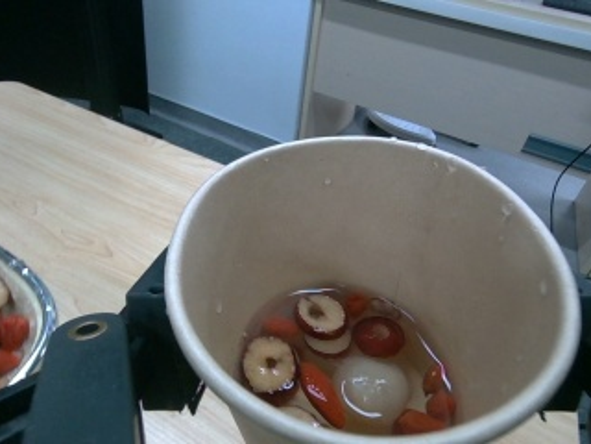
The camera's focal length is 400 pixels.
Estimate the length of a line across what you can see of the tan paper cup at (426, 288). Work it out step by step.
Physical size ≈ 6.9 cm
Edge pixels: (167, 292), (575, 287)
Size in pixels = √((575 − 167)² + (292 − 287)²) = 408 px
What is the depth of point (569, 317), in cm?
6.5
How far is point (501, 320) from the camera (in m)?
0.087
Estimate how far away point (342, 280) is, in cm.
13.4
